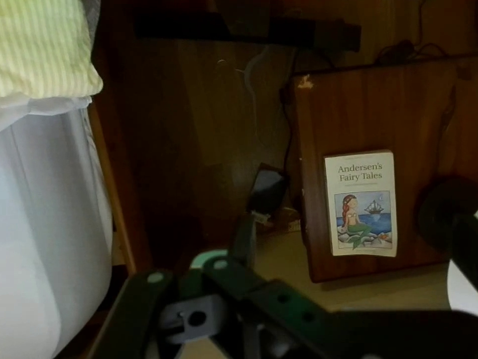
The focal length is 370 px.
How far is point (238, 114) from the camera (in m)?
1.189
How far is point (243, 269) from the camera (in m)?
0.113
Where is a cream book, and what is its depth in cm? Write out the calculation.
Position in the image: (358, 172)
Edge pixels: (358, 153), (364, 253)
Size in the image = √((364 - 358)² + (253 - 153)²) = 100 px
Physical size ≈ 20.0 cm
Distance from the camera = focal length · physical size / size in the image = 370 · 20.0 / 100 = 74.0 cm
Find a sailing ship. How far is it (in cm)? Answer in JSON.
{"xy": [374, 208], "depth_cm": 69.7}
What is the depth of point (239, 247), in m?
0.128
